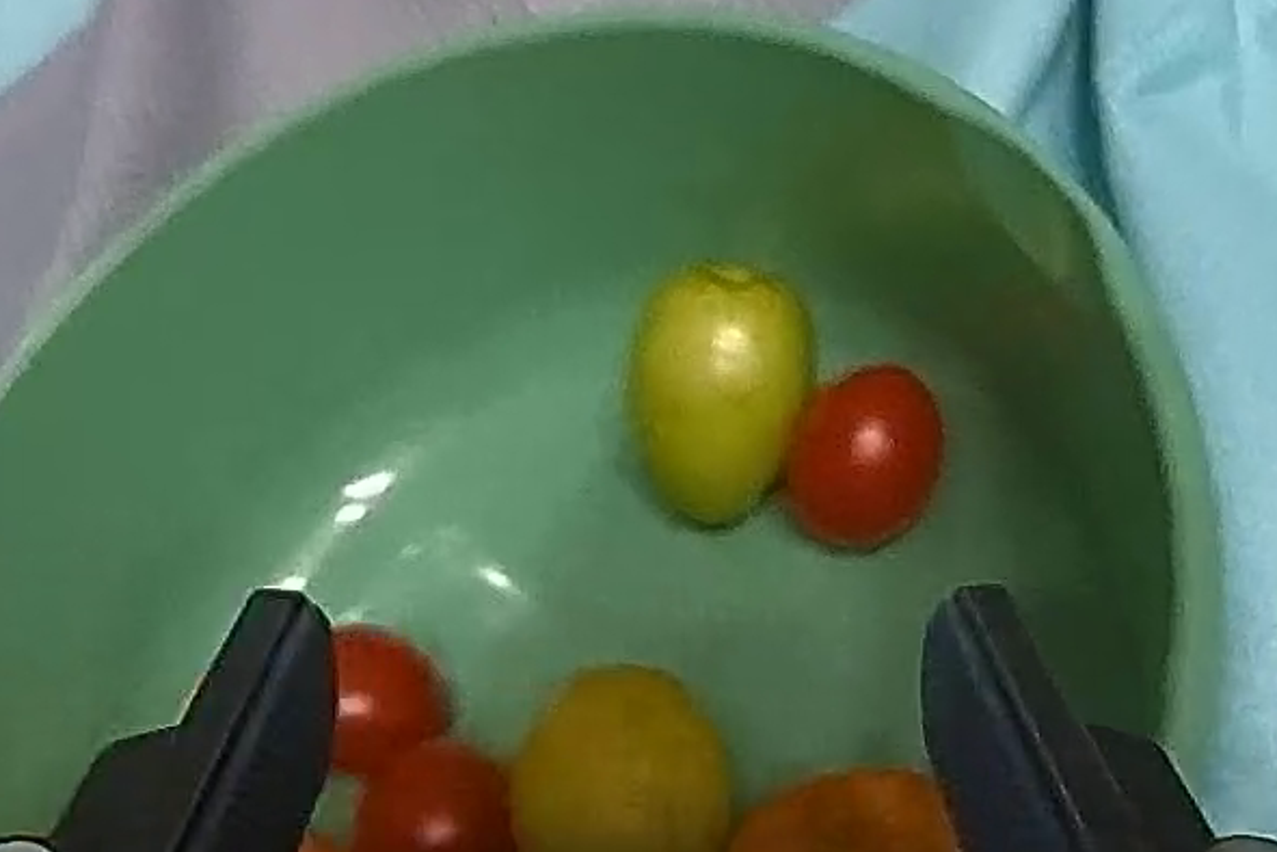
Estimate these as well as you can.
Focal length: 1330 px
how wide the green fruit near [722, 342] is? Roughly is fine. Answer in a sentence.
I'd put it at 3 cm.
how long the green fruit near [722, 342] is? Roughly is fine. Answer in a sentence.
It's about 4 cm long.
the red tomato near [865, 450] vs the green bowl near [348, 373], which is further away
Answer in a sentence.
The green bowl sits farther back.
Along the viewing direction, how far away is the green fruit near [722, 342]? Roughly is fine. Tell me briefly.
Somewhere near 23 cm.
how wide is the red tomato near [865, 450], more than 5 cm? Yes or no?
No.
